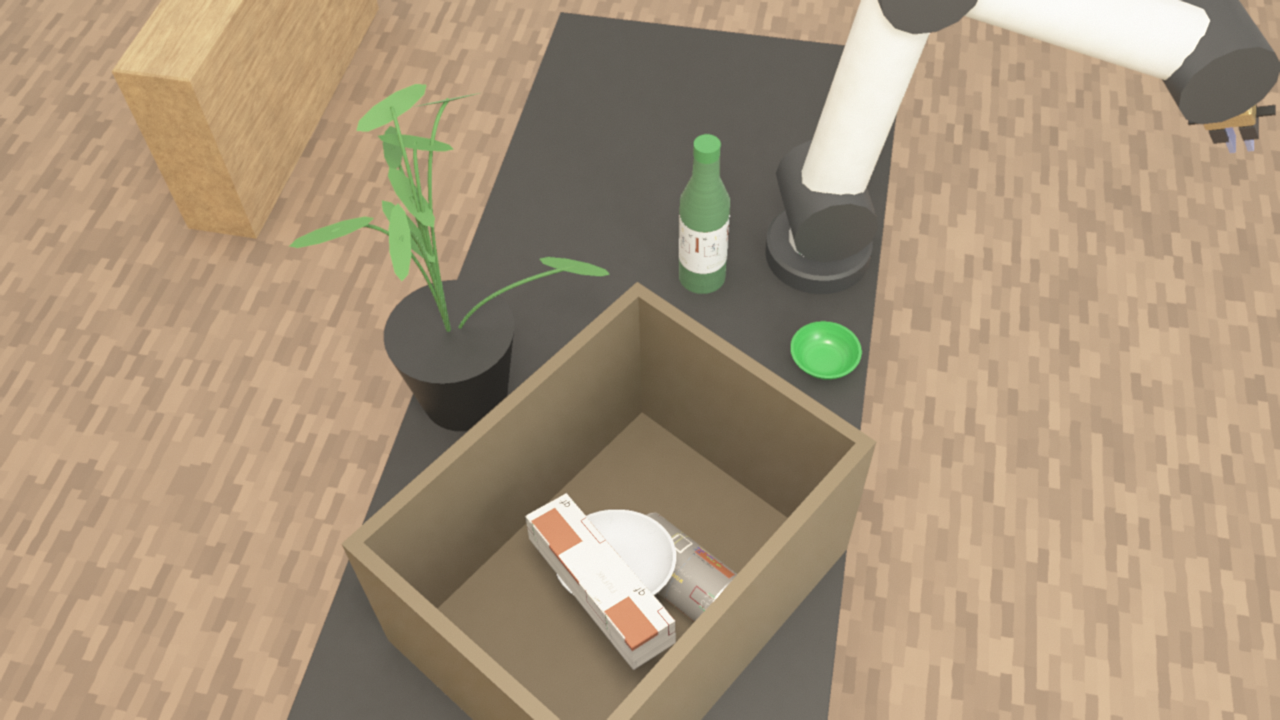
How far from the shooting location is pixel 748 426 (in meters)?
1.22

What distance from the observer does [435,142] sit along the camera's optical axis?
1121 mm

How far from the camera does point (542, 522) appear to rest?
3.774ft

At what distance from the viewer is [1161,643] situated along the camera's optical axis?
190.5 centimetres

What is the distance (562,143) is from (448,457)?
2.264 ft

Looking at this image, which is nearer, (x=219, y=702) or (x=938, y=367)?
(x=219, y=702)

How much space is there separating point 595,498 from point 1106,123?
184.1 cm

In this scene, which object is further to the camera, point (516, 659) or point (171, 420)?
point (171, 420)

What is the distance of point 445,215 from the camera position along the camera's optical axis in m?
2.49

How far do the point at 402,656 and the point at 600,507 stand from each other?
26.5 centimetres

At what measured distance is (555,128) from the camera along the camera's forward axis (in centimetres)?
167.3

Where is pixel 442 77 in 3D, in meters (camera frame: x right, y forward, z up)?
(-0.466, 2.755, 0.666)

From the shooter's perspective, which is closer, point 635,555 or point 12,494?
point 635,555

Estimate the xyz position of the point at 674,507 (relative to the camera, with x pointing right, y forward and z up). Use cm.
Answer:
(3.9, 130.5, -16.5)

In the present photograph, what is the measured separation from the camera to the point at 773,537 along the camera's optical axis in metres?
1.04

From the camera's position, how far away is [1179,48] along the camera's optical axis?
3.941 ft

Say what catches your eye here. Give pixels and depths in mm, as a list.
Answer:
- bottle [704, 221]: 1380 mm

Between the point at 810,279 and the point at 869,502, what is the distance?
2.393ft
